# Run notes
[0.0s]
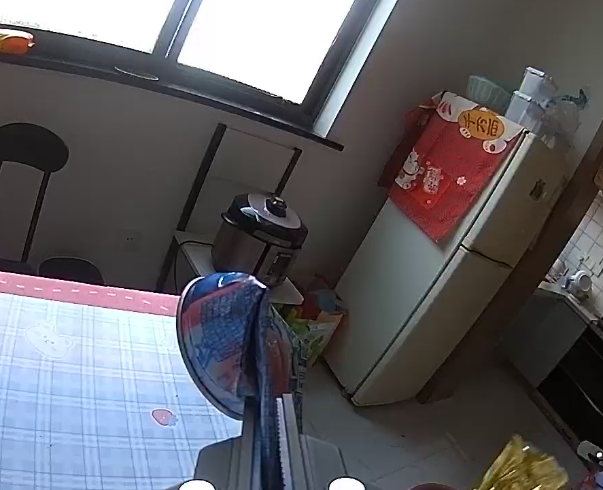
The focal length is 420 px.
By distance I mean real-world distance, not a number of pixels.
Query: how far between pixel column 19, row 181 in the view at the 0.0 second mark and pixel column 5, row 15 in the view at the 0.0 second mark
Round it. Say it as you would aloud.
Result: fifty-six centimetres
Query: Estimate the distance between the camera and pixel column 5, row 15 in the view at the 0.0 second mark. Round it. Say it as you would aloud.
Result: ninety-one centimetres
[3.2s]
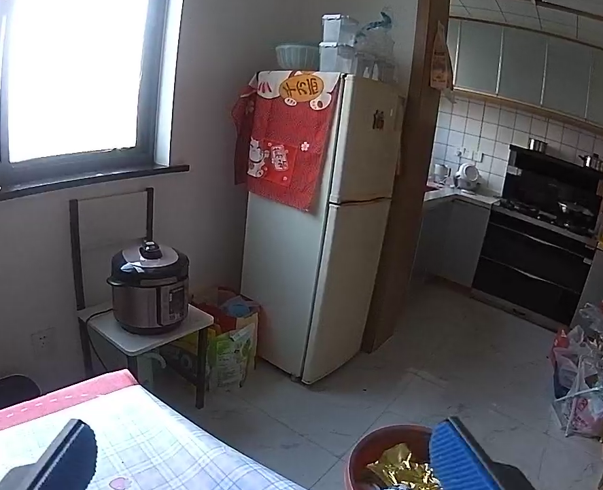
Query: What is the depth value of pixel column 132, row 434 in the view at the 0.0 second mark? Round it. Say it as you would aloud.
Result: thirty-nine centimetres
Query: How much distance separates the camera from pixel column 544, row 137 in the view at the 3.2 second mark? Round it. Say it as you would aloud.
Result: three hundred seventeen centimetres
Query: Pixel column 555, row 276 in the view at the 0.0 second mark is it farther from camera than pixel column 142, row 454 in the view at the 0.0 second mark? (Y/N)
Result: Y
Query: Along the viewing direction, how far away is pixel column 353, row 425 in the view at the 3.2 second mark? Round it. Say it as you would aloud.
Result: one hundred sixty-seven centimetres
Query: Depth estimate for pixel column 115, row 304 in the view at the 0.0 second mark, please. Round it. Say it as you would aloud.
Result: fifty-six centimetres
